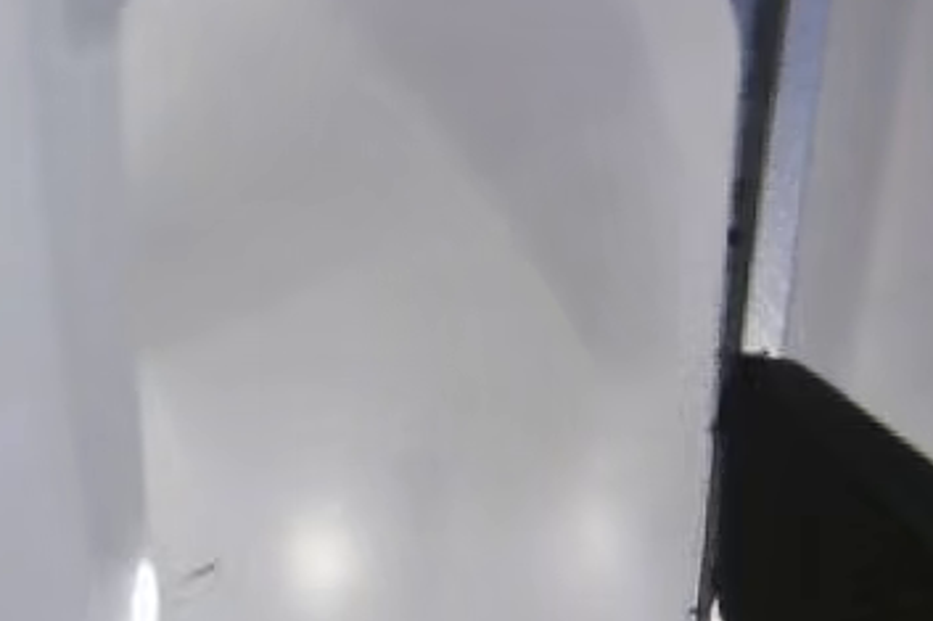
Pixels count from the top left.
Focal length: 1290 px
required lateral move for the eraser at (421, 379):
right
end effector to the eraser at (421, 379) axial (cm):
3
